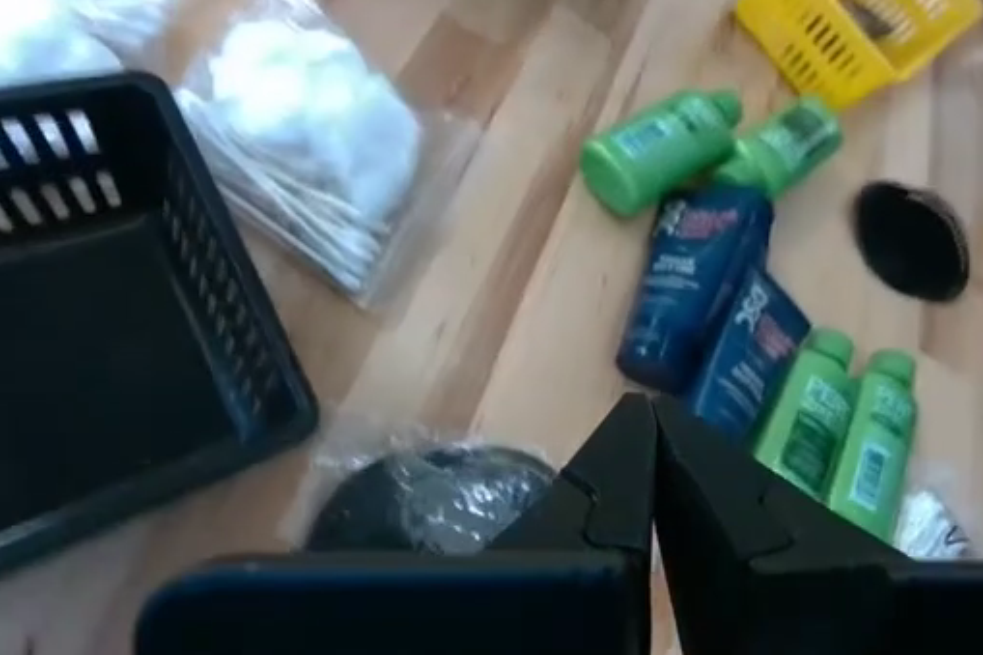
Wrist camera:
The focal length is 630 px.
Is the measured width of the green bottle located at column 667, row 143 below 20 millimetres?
no
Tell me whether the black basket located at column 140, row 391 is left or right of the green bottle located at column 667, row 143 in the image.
left
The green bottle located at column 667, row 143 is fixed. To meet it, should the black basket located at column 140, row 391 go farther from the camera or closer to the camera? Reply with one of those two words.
farther
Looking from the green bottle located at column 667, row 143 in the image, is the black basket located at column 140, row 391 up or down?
down
